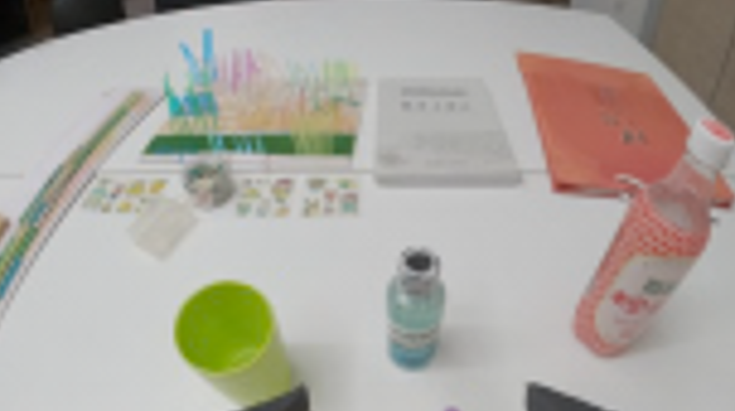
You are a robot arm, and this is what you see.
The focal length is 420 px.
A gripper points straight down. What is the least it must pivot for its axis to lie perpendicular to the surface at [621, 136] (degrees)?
1
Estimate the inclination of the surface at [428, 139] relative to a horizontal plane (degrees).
0
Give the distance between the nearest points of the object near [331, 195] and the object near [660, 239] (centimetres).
25
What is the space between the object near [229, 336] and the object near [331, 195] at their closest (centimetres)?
16
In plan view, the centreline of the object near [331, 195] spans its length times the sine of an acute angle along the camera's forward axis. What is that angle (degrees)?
1
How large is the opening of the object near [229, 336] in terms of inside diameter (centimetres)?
7
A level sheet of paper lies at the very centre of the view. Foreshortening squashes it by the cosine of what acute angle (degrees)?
46
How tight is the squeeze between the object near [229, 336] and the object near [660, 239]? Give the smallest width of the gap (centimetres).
23
